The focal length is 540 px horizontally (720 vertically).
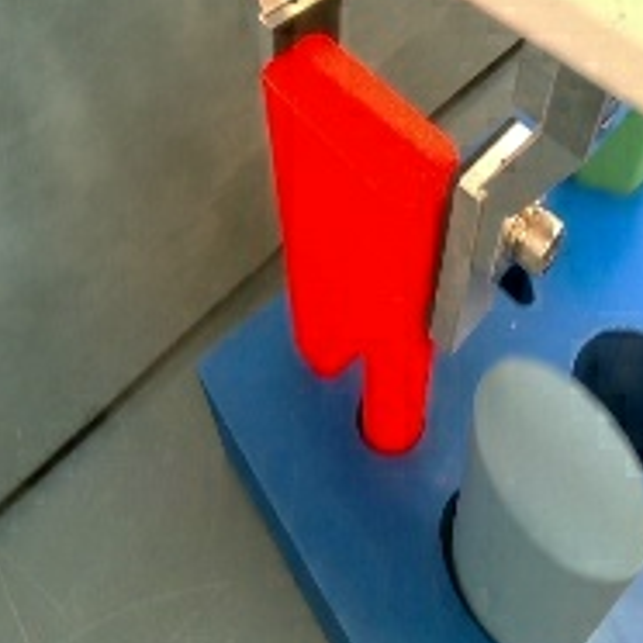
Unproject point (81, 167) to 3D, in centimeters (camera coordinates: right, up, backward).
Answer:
(-10.6, 5.1, -24.2)

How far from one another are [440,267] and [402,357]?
2.5cm

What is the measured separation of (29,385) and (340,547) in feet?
0.495

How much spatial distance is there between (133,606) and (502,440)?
0.510ft

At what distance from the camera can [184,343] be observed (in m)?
0.265

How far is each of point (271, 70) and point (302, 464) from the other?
0.091 m

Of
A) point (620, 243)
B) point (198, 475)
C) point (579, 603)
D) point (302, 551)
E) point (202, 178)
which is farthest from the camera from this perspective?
point (202, 178)

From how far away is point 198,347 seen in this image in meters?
0.264

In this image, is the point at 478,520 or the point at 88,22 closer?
the point at 478,520

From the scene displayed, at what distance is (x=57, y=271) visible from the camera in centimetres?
23.7

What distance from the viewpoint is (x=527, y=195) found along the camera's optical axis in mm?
100

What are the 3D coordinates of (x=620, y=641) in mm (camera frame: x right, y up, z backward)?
(80, -64, -139)

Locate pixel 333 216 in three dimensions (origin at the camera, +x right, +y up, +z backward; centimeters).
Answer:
(0.3, 1.8, -12.7)

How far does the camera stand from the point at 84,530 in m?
0.222

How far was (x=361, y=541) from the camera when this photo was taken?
6.28 inches

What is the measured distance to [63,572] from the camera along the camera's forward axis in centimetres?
21.4

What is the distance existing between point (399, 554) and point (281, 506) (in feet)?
0.124

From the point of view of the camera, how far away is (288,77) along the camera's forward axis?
0.415ft

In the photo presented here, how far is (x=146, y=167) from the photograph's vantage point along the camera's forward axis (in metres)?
0.255

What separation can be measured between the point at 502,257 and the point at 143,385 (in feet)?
0.632

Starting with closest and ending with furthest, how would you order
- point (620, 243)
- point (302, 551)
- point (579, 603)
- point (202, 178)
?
point (579, 603) < point (302, 551) < point (620, 243) < point (202, 178)

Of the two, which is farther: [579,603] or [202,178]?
[202,178]

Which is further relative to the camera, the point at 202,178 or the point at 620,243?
the point at 202,178
